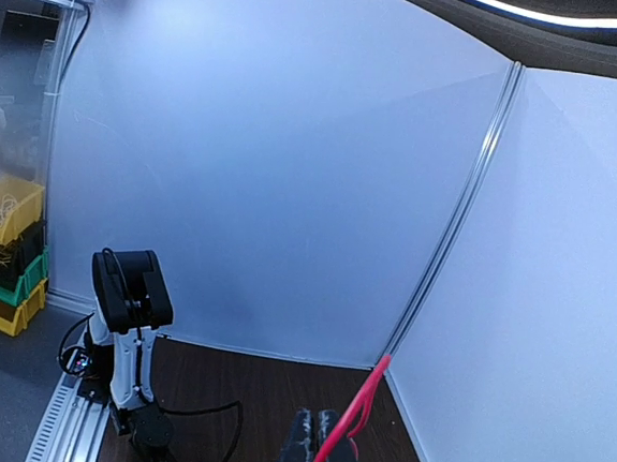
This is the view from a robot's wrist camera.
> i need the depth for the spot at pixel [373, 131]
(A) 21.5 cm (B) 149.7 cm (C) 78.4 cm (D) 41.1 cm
C
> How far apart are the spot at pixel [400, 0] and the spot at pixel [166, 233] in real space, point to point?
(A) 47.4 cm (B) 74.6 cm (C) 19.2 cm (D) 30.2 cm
B
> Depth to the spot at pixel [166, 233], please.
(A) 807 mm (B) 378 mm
A
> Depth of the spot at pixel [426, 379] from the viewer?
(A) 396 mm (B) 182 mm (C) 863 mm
C
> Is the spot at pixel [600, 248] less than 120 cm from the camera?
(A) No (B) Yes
B
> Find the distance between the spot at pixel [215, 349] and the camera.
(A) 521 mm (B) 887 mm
B
